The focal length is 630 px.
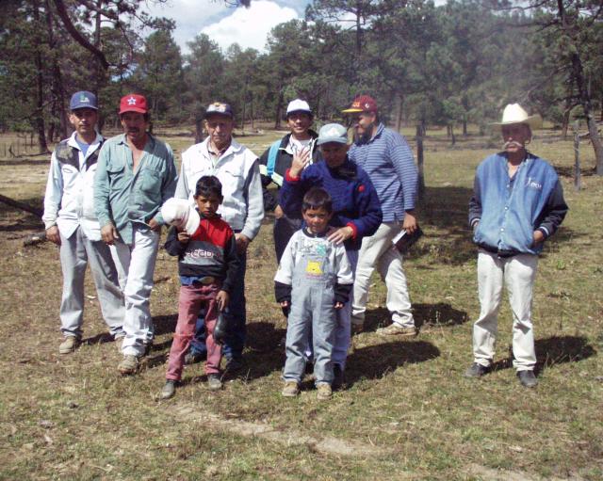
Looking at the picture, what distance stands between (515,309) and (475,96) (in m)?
21.0

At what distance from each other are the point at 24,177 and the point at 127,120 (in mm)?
18511

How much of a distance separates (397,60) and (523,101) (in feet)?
19.7

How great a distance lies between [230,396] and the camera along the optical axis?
4473 millimetres

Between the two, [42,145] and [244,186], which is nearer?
[244,186]

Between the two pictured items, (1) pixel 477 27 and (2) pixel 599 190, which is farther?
(1) pixel 477 27

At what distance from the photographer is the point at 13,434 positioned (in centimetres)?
392

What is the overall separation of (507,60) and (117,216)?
19249 mm

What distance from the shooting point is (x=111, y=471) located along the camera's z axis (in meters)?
3.49

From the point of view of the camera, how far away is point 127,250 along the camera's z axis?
516 cm

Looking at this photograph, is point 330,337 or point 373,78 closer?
point 330,337

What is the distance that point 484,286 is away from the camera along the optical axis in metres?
4.66

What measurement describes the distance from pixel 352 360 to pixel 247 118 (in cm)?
6354

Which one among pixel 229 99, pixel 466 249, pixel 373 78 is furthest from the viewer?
pixel 229 99

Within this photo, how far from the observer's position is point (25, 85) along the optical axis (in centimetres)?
3134

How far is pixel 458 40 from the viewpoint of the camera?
29469 millimetres

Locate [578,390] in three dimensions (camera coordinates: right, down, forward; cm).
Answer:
(200, 108, 457)

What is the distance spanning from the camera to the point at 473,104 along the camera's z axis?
25141 millimetres

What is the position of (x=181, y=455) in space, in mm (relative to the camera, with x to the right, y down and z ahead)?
(-688, 1231, 3633)

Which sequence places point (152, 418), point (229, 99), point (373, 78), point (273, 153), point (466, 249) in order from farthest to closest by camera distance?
1. point (229, 99)
2. point (373, 78)
3. point (466, 249)
4. point (273, 153)
5. point (152, 418)

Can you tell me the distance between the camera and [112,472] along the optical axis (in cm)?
348

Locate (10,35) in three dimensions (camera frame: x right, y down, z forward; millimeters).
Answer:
(-8603, -6079, 18766)

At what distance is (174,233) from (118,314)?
5.05ft
